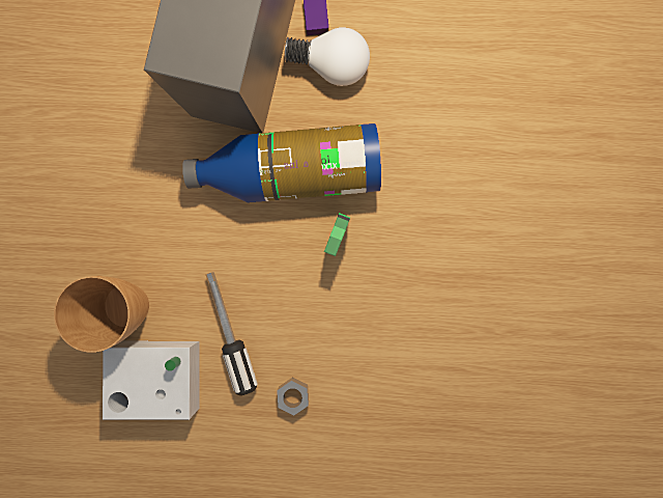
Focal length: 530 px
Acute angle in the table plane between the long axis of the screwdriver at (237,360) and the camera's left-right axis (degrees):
72 degrees
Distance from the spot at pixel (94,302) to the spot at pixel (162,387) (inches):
4.6 inches
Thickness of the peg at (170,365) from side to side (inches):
0.4 inches
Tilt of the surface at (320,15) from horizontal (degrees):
0 degrees
